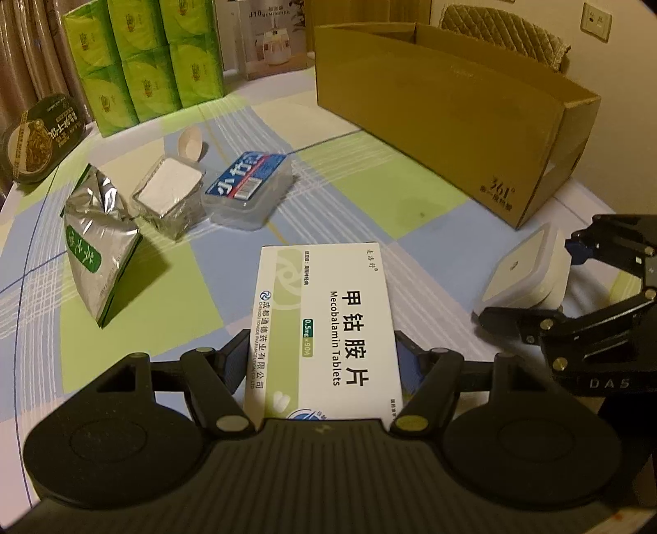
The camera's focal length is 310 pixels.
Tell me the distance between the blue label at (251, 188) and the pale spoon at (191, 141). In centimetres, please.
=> 16.9 cm
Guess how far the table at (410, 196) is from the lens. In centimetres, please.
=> 28.2 cm
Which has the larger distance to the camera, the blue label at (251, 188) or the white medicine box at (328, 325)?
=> the blue label
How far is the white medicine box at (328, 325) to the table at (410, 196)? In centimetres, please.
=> 18.6 cm
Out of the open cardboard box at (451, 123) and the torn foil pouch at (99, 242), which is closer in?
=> the torn foil pouch
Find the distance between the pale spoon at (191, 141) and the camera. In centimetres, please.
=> 34.1 cm
